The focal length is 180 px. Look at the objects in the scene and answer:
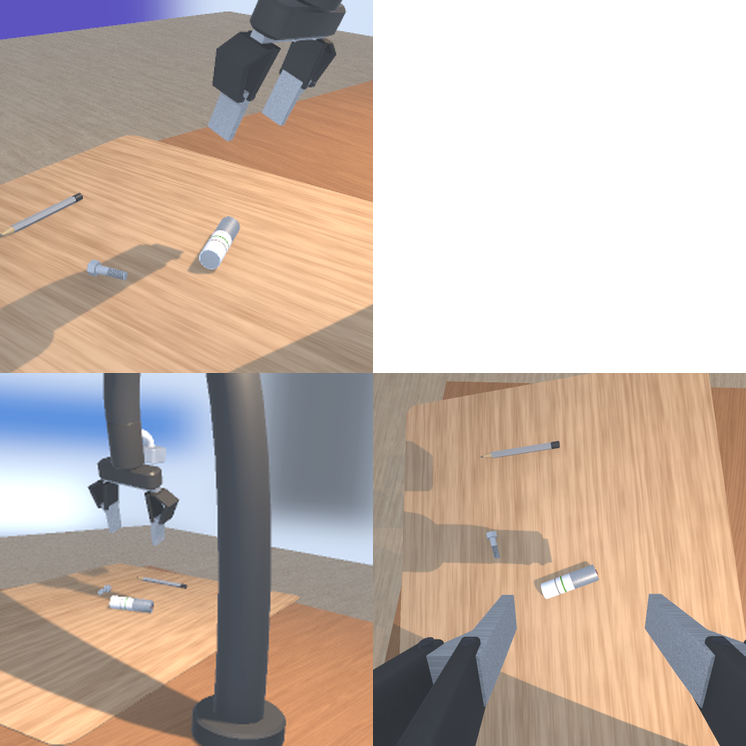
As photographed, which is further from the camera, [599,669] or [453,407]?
[453,407]

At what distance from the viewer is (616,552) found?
238 mm

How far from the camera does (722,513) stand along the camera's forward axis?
226 millimetres

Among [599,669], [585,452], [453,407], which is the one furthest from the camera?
[453,407]

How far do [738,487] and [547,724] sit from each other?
379 millimetres

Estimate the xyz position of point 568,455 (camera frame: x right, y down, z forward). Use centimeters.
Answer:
(1.3, -14.5, 25.8)

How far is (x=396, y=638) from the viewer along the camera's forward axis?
0.267m

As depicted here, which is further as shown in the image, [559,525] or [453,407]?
[453,407]

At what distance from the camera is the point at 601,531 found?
24.3cm

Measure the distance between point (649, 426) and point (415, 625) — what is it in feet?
1.403

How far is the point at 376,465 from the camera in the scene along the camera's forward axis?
1149mm

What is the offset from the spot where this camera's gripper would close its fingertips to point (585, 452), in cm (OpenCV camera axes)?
(2.4, -18.0, 14.4)

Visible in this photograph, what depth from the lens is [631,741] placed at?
0.217 meters

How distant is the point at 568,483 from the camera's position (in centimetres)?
25.4

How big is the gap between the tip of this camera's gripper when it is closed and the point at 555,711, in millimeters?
199

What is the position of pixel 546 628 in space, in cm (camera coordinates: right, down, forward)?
(-1.7, 8.9, 24.1)

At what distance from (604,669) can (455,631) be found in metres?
0.206

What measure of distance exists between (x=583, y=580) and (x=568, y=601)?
4.0cm

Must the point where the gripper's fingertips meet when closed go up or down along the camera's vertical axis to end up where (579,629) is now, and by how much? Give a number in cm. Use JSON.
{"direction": "down", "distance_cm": 5.7}

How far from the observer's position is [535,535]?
0.254 meters

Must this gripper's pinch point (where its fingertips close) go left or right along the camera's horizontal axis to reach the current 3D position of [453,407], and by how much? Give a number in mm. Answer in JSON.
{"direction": "left", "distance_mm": 178}

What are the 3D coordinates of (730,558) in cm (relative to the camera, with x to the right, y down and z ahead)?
(20.5, -0.2, 22.1)

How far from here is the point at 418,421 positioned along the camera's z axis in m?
0.294

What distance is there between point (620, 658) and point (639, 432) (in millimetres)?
295

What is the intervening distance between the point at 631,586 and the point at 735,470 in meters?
0.194

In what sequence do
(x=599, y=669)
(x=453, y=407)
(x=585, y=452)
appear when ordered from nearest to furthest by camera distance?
(x=599, y=669)
(x=585, y=452)
(x=453, y=407)

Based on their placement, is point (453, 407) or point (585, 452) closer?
point (585, 452)
